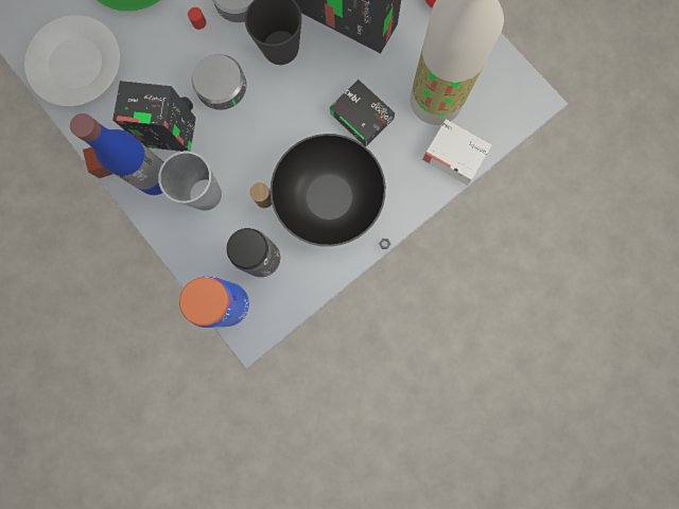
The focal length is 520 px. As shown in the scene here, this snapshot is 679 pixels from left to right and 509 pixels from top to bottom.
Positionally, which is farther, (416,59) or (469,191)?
(469,191)

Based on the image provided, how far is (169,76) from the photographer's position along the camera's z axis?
0.875 meters

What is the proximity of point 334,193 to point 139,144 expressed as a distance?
30.0 cm

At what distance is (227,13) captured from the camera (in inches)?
33.70

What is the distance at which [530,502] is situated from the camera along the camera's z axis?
4.831ft

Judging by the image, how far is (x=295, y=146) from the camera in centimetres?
79.9

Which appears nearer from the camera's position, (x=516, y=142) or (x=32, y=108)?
(x=516, y=142)

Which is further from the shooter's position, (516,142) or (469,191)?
(469,191)

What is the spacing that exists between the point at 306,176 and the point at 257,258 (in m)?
0.194

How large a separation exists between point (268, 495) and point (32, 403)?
0.757 meters

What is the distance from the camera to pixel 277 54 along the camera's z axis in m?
0.824

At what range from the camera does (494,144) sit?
0.846 meters

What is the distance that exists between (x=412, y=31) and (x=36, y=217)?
132.7 centimetres

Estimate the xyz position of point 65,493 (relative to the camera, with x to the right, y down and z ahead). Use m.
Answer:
(-0.799, 0.697, 1.508)

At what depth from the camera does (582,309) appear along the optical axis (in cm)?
153.7

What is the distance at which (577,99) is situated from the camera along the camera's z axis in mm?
1620

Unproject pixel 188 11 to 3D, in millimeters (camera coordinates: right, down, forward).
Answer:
(-252, -405, 862)

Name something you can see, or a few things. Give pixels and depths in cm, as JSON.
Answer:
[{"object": "box", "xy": [456, 152], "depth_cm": 81.1}, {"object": "bowl", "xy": [328, 190], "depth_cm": 83.9}, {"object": "jar", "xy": [253, 252], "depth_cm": 71.0}, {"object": "cylinder", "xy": [196, 18], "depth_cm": 85.9}]
